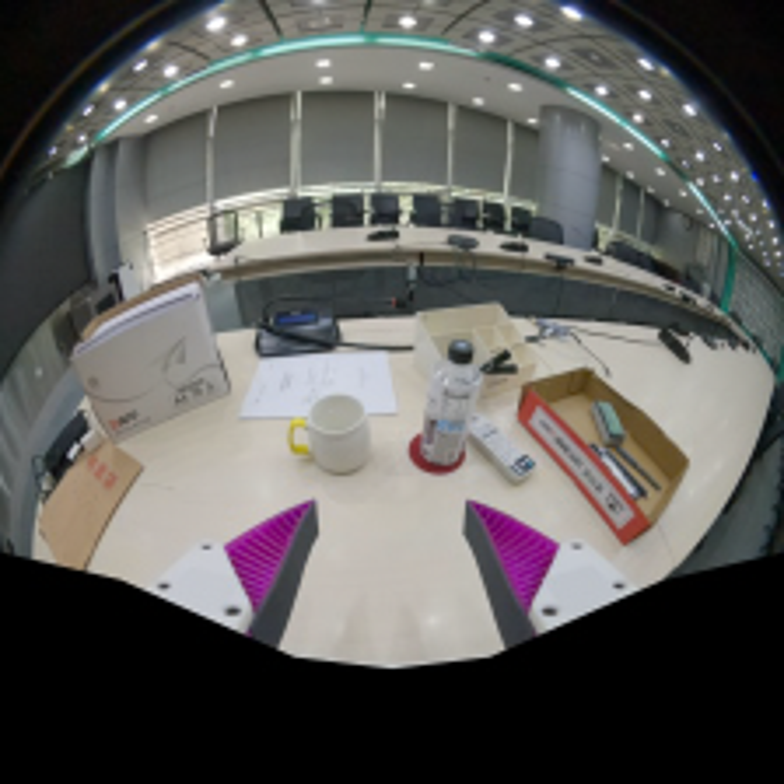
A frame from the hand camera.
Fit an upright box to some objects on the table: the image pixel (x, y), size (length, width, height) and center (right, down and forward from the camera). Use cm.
white mug: [337, 425]; [11.4, 9.0, 8.4]; [-9.2, 6.7, 43.6] cm

